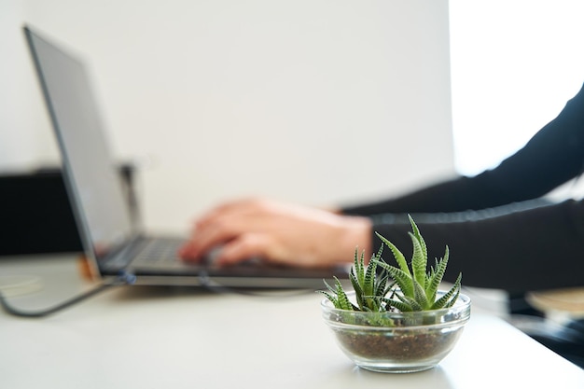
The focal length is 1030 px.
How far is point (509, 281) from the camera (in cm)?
86.7
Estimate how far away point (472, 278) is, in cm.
87.3
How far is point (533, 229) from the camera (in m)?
0.869
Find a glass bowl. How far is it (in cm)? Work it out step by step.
Pixel: (397, 335)
Edges: (336, 337), (461, 331)
Apparent size = √((461 - 336)² + (337 - 331)²) = 125 px
Actual size ≈ 8.2 cm
Depth = focal length · actual size / apparent size = 1030 · 8.2 / 125 = 67.6 cm
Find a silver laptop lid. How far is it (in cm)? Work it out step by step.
Pixel: (83, 149)
Edges: (27, 26), (113, 250)
Apparent size = √((113 - 27)² + (250 - 26)²) = 240 px
Actual size ≈ 24.3 cm
Depth = focal length · actual size / apparent size = 1030 · 24.3 / 240 = 104.3 cm
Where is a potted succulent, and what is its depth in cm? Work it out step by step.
Pixel: (396, 310)
Edges: (325, 321), (468, 300)
Apparent size = √((468 - 325)² + (321 - 300)²) = 145 px
Actual size ≈ 9.6 cm
Depth = focal length · actual size / apparent size = 1030 · 9.6 / 145 = 68.2 cm
